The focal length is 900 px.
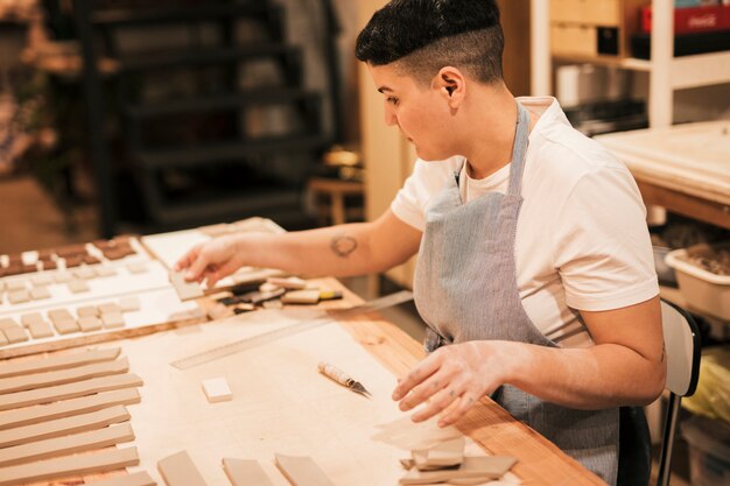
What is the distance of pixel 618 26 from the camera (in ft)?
10.4

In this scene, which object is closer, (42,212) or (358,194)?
(358,194)

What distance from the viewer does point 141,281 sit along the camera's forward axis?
7.14 ft

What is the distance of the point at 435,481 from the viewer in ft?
4.19

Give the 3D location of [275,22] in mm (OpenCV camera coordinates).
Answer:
(-621, -1534, 6289)

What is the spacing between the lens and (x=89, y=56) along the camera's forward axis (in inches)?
207

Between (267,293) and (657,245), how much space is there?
140 cm

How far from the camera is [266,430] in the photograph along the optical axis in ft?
4.79

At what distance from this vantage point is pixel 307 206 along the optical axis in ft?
20.3

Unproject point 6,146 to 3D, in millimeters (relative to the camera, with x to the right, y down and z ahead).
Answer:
(-3262, -881, 8219)

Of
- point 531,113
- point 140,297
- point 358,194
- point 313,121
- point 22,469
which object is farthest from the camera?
point 313,121

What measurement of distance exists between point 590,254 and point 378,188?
3080 mm

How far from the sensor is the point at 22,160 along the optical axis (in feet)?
26.9

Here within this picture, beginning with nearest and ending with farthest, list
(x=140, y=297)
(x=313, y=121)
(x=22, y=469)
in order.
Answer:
(x=22, y=469) < (x=140, y=297) < (x=313, y=121)

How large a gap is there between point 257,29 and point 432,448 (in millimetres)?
5557

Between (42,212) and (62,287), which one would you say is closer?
(62,287)

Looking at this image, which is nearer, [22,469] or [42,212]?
[22,469]

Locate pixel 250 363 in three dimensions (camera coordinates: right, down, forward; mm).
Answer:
(-218, 228, 1716)

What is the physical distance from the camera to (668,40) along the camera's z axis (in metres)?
2.98

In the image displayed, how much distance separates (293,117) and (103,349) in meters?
4.85

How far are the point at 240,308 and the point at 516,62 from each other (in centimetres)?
218

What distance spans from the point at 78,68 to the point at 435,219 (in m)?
5.22

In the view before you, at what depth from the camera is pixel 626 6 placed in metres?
3.18
